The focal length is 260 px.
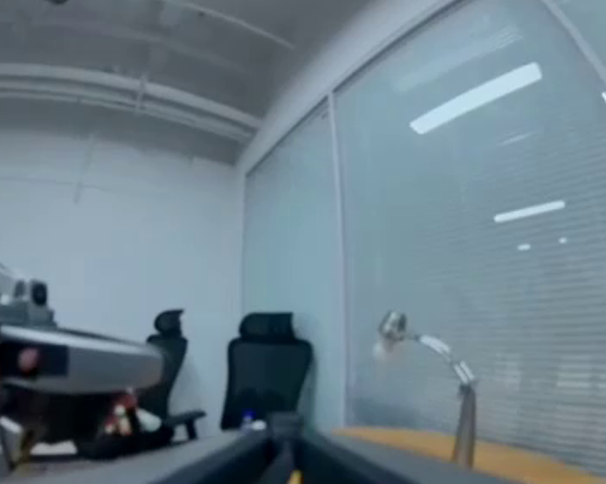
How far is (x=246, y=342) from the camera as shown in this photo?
133.6cm

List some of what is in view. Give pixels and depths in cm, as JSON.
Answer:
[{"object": "lamp", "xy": [467, 426], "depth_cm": 31.8}]

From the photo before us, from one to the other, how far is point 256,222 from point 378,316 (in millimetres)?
1298

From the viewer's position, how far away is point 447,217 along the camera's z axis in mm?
839

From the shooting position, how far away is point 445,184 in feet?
2.837

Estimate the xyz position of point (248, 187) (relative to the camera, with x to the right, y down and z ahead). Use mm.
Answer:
(-472, -482, 2257)

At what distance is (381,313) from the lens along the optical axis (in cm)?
96.4

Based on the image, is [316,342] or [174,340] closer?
[316,342]

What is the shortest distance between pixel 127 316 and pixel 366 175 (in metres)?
1.824

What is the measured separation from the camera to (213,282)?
6.725 ft

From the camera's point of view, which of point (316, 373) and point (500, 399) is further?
point (316, 373)

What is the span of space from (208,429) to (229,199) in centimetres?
205.3

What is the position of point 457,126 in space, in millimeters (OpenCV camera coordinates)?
(547, -434, 859)

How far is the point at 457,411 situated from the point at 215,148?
2779 mm

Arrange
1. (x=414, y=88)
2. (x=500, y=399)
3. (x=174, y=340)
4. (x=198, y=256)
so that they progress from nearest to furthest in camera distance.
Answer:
(x=500, y=399)
(x=414, y=88)
(x=174, y=340)
(x=198, y=256)

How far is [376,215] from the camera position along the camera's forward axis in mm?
1088

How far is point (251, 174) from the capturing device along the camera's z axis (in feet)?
7.385

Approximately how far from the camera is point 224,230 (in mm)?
2272
